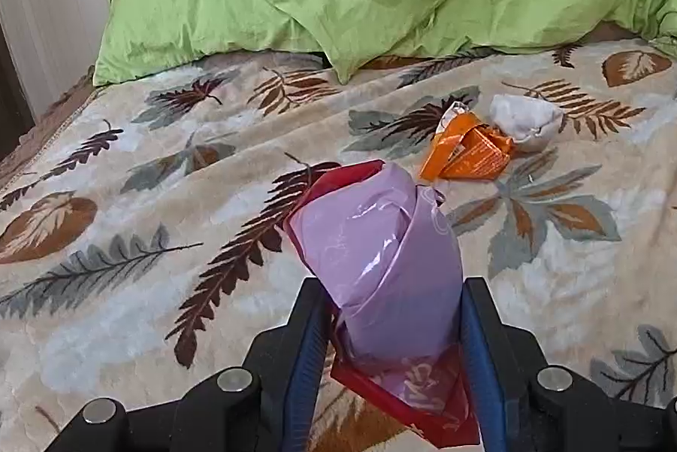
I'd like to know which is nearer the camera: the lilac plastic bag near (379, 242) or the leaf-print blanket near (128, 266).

Closer: the lilac plastic bag

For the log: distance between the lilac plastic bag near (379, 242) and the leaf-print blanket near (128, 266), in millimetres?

Just about 316 millimetres.

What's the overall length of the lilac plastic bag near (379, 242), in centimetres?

4.7 centimetres end to end.

